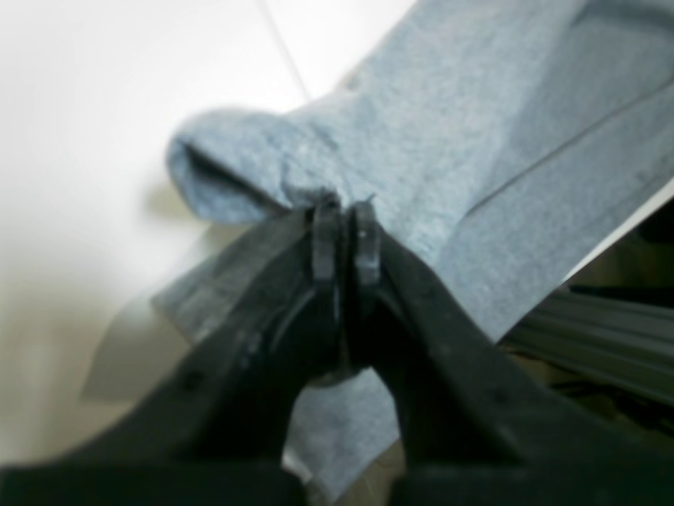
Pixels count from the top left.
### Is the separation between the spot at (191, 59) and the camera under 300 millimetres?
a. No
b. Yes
b.

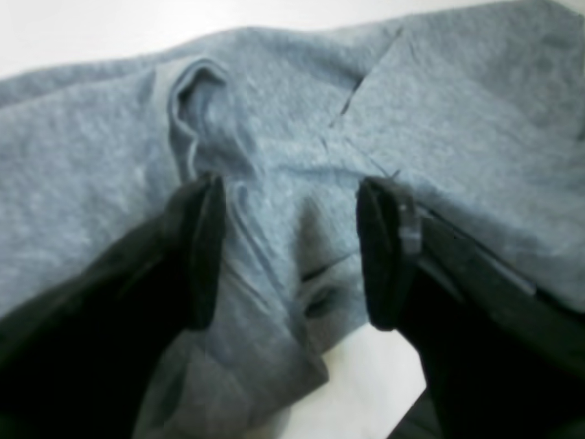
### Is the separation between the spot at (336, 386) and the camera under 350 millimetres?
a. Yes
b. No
a.

